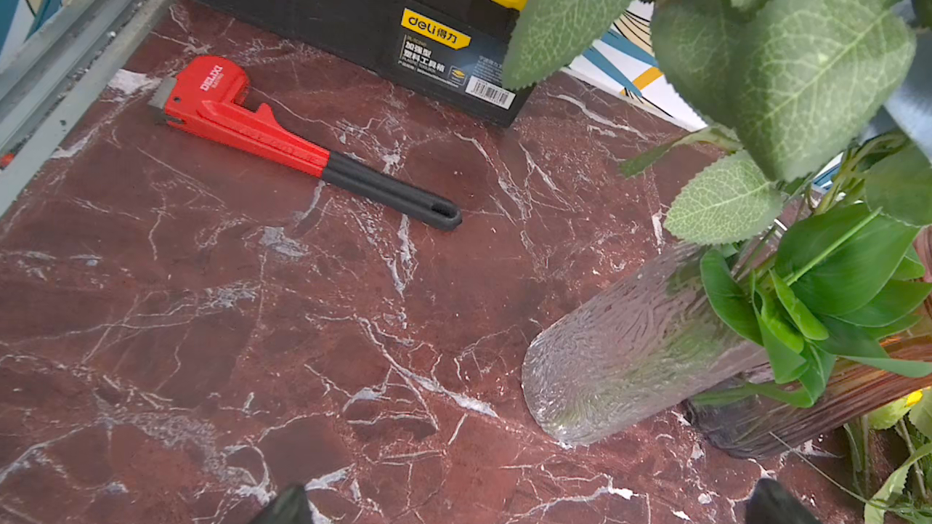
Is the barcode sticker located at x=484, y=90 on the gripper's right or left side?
Left
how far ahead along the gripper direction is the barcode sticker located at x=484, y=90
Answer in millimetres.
377 mm
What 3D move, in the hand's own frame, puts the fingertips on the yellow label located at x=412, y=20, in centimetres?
9 cm left, then 5 cm up, then 35 cm forward
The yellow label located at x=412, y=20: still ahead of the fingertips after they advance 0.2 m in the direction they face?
Yes
